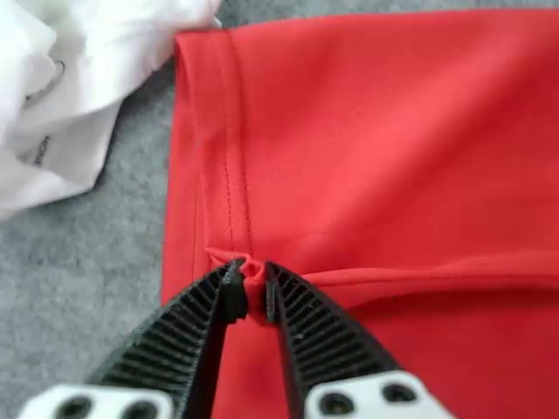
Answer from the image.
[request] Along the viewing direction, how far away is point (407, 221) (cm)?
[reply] ~14.6 centimetres.
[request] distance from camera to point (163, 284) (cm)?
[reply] ~15.6 centimetres.
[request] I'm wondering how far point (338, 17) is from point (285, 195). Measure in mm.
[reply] ~70 millimetres.
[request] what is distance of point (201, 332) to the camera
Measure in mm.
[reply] ~96 millimetres.
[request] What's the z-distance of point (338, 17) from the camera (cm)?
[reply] ~15.0 centimetres.
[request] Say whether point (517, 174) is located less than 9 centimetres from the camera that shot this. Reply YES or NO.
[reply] NO.
